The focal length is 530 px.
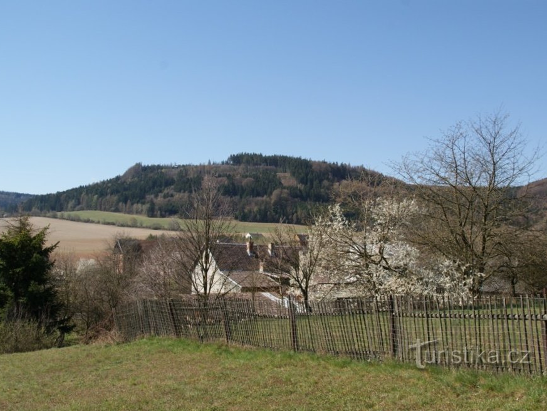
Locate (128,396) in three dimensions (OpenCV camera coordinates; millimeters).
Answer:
(-2832, 3729, 10475)

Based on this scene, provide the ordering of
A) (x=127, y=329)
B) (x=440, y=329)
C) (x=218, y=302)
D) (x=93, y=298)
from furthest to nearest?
1. (x=93, y=298)
2. (x=127, y=329)
3. (x=218, y=302)
4. (x=440, y=329)

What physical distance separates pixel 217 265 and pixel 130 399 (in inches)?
755

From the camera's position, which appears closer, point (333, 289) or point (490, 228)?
point (490, 228)

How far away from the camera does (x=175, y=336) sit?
60.1 ft

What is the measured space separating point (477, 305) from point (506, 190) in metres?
16.2

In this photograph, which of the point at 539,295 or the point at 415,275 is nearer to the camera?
the point at 539,295

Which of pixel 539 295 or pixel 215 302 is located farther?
pixel 215 302

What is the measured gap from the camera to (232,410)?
863 centimetres

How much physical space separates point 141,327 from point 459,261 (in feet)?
44.8

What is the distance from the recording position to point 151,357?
15.4m

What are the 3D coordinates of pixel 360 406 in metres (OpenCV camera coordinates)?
(1.30, 3.00, 7.96)

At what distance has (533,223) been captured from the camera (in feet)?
83.7

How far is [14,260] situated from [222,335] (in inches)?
769

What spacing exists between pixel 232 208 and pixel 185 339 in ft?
41.0

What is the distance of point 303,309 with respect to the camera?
13.2m

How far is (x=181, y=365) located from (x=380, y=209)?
15.8 m

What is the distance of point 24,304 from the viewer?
98.1 ft

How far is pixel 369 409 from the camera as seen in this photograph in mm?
7813

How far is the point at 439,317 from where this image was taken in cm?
955

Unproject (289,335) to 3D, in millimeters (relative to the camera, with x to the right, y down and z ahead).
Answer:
(381, 3151, 12966)

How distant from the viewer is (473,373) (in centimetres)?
858

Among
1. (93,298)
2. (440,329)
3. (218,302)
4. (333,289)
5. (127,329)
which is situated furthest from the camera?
(93,298)
